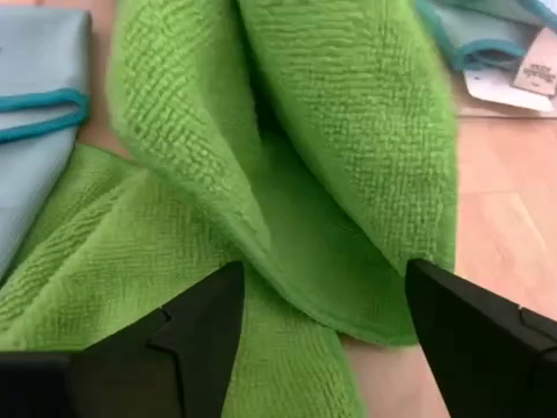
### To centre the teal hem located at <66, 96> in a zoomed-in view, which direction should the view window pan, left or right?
Left

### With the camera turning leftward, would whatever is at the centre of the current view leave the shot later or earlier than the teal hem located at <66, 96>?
Earlier

